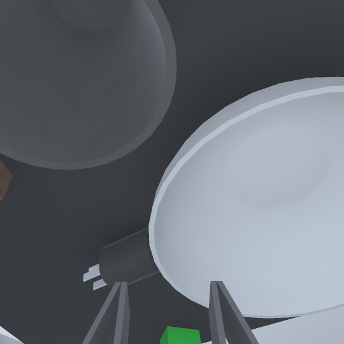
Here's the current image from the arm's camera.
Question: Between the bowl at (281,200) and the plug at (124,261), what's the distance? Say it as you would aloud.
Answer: One hundred twenty-three millimetres.

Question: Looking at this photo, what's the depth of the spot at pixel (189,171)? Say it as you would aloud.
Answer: Two hundred fifty-two millimetres.

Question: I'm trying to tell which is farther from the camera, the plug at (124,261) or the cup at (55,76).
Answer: The plug.

